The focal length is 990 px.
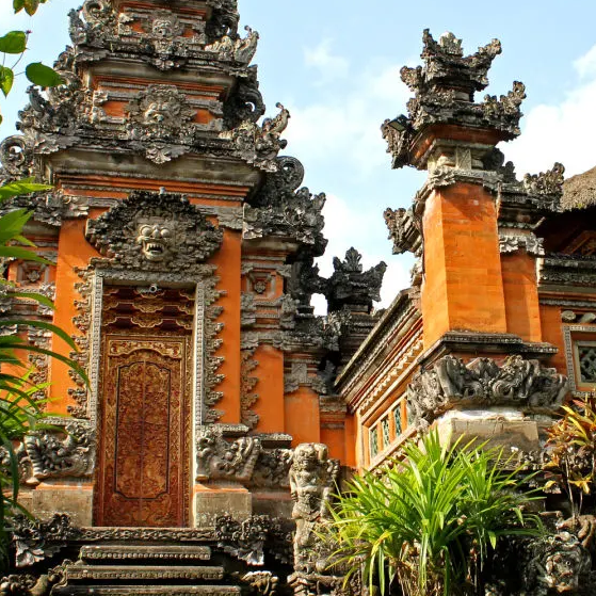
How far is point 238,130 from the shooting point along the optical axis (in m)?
13.5

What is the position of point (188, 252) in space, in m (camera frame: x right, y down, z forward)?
(-1.42, -0.59, 12.76)

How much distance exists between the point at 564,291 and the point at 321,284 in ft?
15.4

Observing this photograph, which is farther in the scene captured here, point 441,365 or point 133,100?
point 133,100

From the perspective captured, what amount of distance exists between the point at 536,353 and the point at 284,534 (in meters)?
3.60

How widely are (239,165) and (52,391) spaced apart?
12.8 ft

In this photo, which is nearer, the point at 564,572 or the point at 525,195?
the point at 564,572

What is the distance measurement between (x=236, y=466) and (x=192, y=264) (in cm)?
267

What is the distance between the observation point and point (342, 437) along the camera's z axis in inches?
529

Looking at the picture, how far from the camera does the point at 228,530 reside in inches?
433

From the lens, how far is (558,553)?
706 centimetres

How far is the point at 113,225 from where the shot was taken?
495 inches

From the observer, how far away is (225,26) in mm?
15051

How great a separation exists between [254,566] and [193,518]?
116 cm

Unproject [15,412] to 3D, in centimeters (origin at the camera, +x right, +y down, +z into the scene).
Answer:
(-160, 65, 554)

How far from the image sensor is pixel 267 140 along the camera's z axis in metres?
13.5

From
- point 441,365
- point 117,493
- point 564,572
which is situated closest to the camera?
point 564,572

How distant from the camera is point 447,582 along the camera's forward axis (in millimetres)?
6470

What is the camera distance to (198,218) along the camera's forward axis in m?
12.8

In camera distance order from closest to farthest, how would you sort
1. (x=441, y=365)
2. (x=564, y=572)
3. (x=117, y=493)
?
(x=564, y=572)
(x=441, y=365)
(x=117, y=493)

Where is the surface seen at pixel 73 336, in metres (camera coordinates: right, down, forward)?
(-2.79, 0.48, 12.17)

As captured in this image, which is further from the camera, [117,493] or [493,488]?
[117,493]

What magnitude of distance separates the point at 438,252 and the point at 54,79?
671 cm
